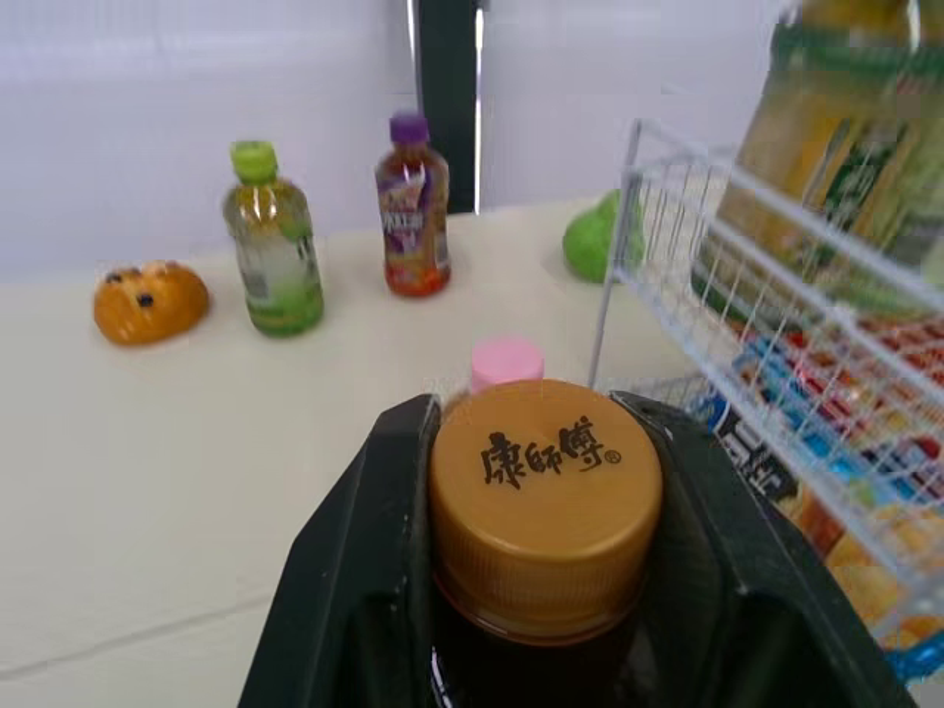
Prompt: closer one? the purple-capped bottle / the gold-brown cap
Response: The nearer one is the gold-brown cap.

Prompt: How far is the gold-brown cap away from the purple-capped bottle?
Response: Approximately 43.5cm.

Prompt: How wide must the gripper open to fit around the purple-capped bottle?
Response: Around 5.7cm across.

